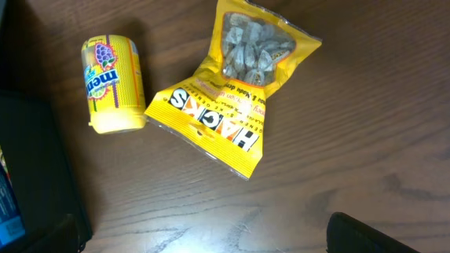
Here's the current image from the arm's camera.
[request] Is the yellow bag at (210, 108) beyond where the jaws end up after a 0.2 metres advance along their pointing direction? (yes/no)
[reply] no
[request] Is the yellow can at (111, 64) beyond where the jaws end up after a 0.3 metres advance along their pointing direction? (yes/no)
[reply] no
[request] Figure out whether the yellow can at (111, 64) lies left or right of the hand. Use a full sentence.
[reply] To line up with the yellow can at (111, 64), the gripper must shift left.
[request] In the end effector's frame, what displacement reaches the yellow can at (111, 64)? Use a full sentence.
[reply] The fingertips will meet the yellow can at (111, 64) after a gripper-frame move of 0.084 metres left, 0.037 metres up and 0.177 metres forward.
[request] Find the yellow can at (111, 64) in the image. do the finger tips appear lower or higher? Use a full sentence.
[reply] In the image, the finger tips appear lower than the yellow can at (111, 64).
